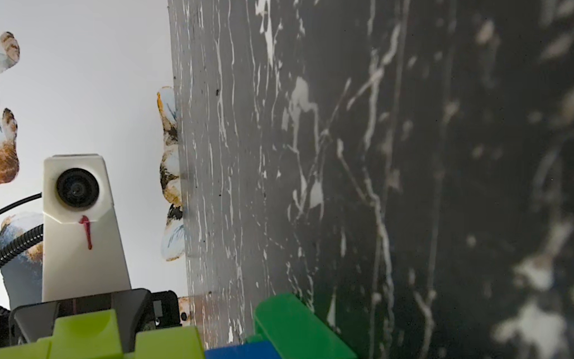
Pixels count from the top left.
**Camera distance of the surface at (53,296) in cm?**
17.4 centimeters

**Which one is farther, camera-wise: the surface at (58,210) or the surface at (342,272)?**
the surface at (58,210)

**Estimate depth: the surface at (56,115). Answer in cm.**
60.2 centimeters

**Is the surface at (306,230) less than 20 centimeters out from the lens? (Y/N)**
Y

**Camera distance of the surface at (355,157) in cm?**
9.4 centimeters

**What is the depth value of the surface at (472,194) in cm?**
6.3 centimeters

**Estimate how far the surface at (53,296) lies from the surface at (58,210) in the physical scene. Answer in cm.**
4.4 centimeters

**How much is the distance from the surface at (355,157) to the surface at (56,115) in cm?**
66.1 centimeters

